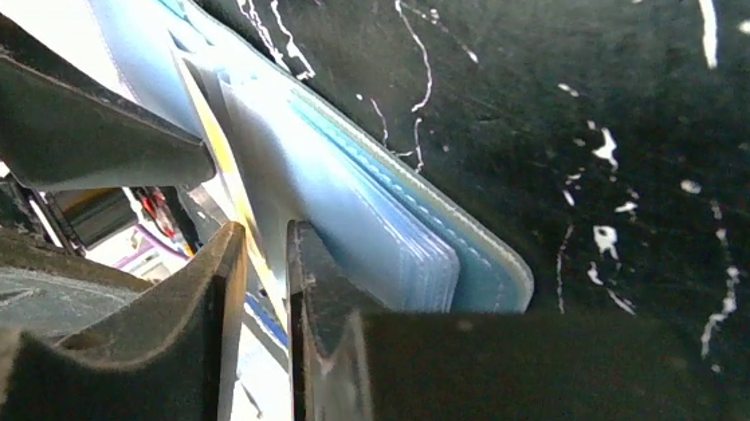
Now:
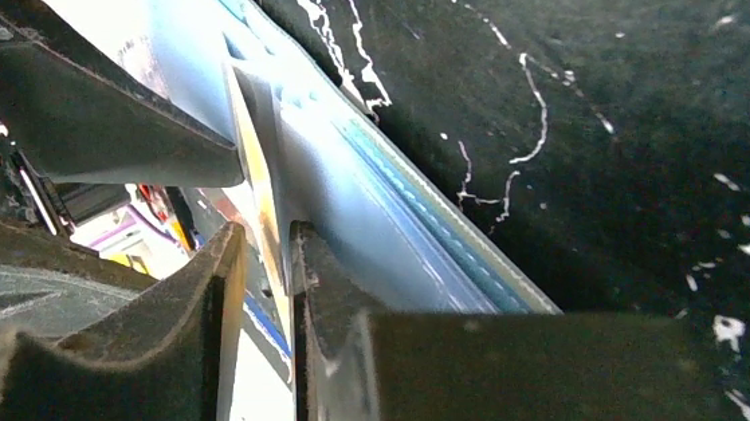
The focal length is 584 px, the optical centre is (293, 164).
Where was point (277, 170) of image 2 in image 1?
[241, 158]
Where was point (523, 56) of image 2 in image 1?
[398, 3]
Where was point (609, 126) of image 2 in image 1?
[474, 56]
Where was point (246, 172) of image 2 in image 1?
[216, 165]
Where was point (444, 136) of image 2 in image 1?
[360, 96]
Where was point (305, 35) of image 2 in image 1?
[239, 22]
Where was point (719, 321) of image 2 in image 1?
[597, 231]
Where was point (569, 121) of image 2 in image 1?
[444, 58]
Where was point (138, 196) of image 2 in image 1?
[145, 215]
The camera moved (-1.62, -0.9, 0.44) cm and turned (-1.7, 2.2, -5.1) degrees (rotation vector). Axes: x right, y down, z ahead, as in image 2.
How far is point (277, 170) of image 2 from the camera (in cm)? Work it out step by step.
Match in image 1: (241, 158)
Lens distortion: small
Without the rotation = (241, 158) rotated by (1.7, -2.2, 5.1) degrees = (220, 135)
Shift in x = 220 - 277 = -57 px
Pixels from centre = 220 - 293 = -73 px
Depth = (focal length * move right - pixels from centre * move ahead) / shift = (584 * (-1.62) - (-73) * 0.44) / (-57) = (-946.08 - (-32.12)) / (-57) = -913.96 / (-57) = 16.0 cm
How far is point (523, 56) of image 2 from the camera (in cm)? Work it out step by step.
Match in image 1: (398, 3)
Lens distortion: small
Without the rotation = (398, 3) rotated by (1.7, -2.2, 5.1) degrees = (390, -6)
Shift in x = 390 - 523 = -133 px
Pixels from centre = 390 - 293 = 97 px
Depth = (focal length * move right - pixels from centre * move ahead) / shift = (584 * (-1.62) - 97 * 0.44) / (-133) = (-946.08 - 42.68) / (-133) = -988.76 / (-133) = 7.4 cm
